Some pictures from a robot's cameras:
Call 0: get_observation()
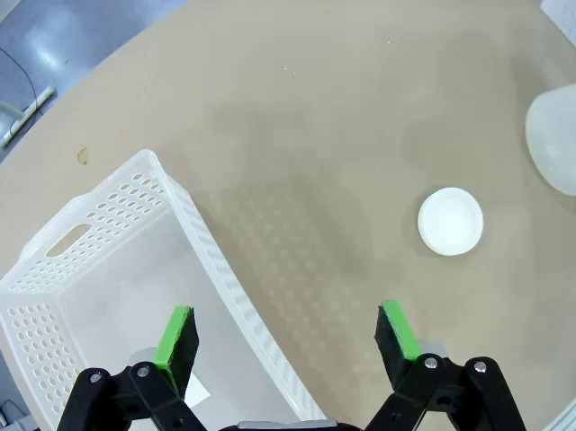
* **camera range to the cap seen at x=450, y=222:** 23.3 cm
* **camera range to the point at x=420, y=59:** 26.0 cm
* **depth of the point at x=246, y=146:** 26.5 cm
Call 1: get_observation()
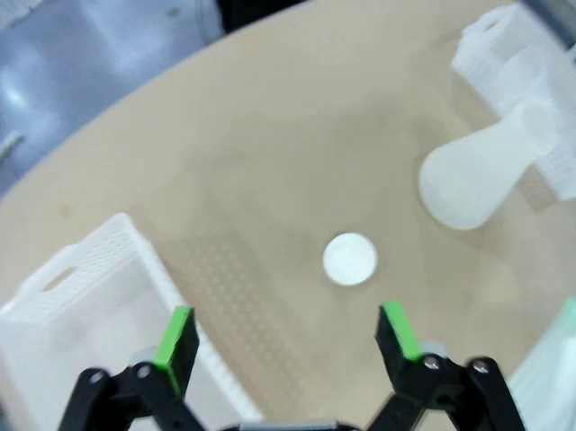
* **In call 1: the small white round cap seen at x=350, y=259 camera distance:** 32.9 cm
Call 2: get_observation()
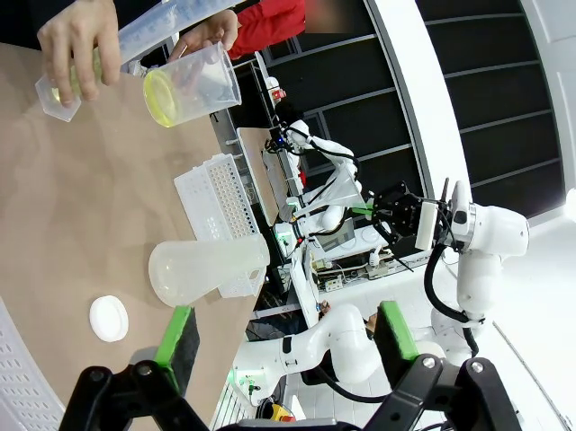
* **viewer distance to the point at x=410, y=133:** 396.8 cm
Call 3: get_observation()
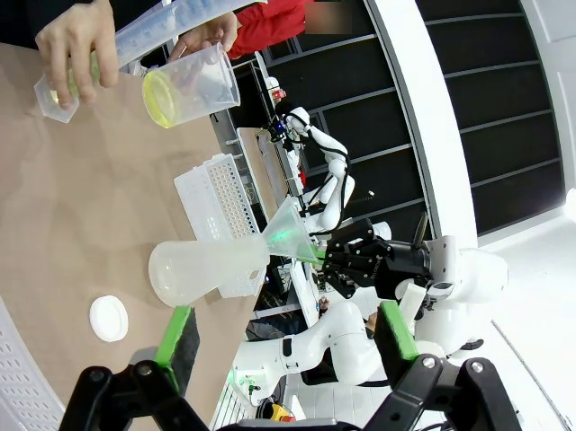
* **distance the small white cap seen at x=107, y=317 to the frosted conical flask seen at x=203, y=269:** 15.0 cm
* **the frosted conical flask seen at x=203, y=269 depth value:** 43.0 cm
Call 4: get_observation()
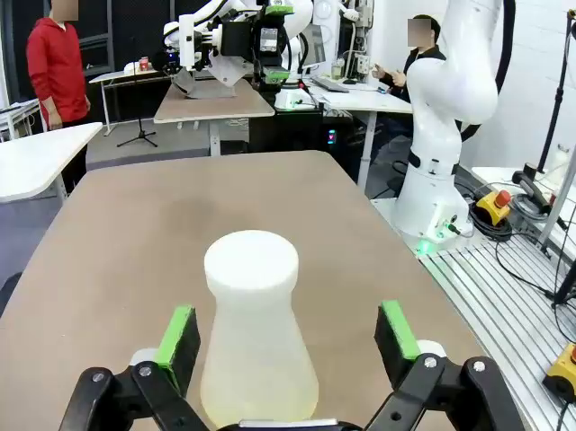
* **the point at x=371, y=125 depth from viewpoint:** 184.2 cm
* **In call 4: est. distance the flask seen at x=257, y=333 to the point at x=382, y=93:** 221.4 cm
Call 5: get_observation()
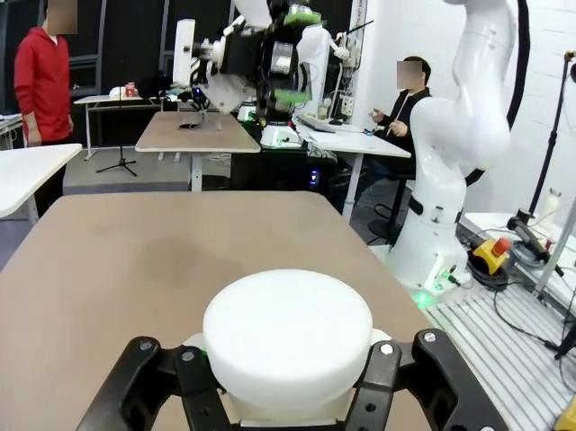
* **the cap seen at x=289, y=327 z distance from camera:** 9.5 cm
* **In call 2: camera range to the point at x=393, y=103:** 387.8 cm
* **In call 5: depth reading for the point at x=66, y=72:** 153.4 cm
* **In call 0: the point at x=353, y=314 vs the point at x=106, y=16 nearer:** The point at x=353, y=314
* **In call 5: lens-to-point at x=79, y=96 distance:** 334.1 cm
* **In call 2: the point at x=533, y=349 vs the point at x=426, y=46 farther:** The point at x=426, y=46
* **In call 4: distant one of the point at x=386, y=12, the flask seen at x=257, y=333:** The point at x=386, y=12
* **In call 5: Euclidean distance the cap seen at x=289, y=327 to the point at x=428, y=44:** 369.9 cm
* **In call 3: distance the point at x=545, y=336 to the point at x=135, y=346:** 342.0 cm
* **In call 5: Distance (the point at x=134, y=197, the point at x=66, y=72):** 163.8 cm
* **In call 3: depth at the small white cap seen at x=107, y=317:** 31.7 cm
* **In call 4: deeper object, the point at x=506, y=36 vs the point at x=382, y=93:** The point at x=382, y=93
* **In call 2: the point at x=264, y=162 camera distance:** 213.6 cm
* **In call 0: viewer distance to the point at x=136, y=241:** 26.4 cm
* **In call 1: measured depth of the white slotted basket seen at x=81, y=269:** 28.3 cm
